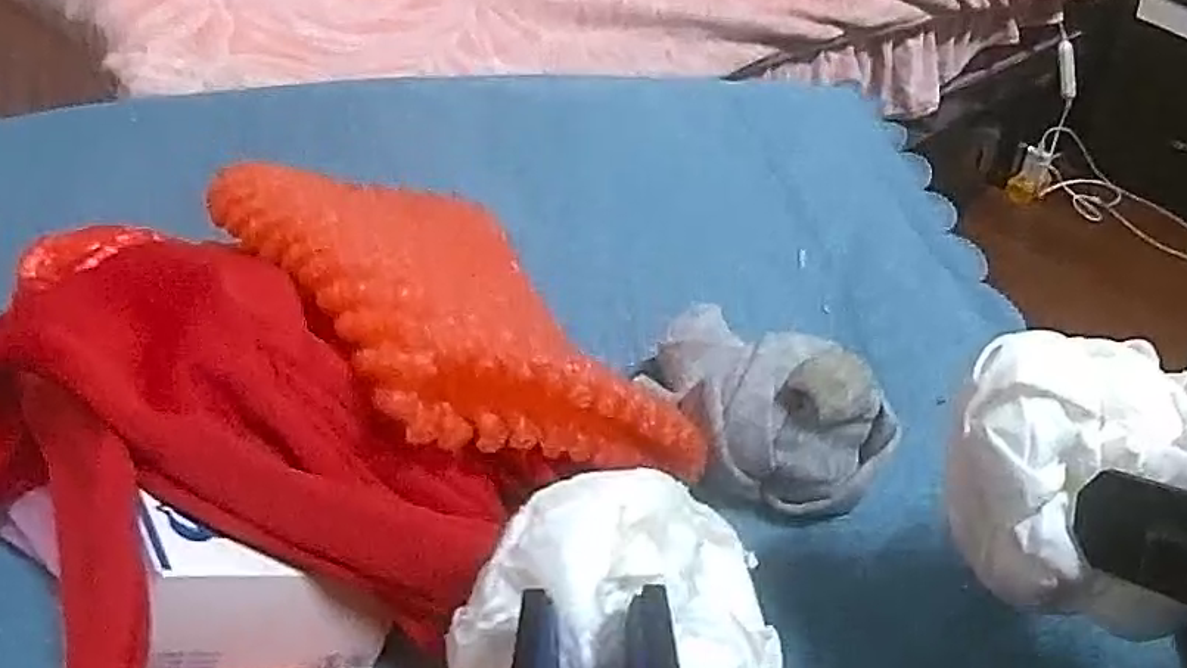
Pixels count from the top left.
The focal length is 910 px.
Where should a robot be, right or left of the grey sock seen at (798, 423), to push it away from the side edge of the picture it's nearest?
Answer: right
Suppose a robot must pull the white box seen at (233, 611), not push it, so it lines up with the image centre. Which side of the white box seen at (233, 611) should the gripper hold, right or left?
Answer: right
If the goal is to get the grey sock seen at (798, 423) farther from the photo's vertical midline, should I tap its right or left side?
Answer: left
